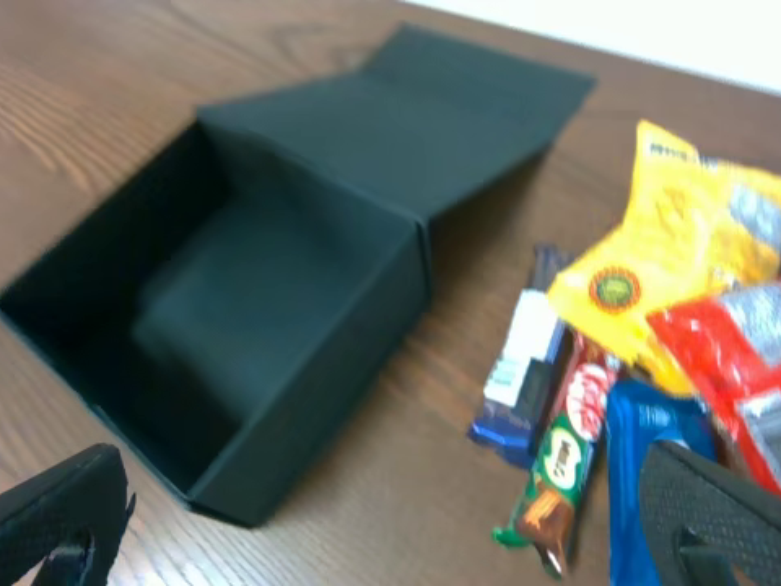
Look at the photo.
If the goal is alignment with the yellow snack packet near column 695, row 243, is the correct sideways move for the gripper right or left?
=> right
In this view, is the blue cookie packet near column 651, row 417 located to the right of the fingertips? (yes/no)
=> yes
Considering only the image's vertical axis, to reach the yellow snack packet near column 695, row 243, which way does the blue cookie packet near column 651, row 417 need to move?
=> up
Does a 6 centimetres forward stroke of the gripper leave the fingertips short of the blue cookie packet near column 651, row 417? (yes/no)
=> yes
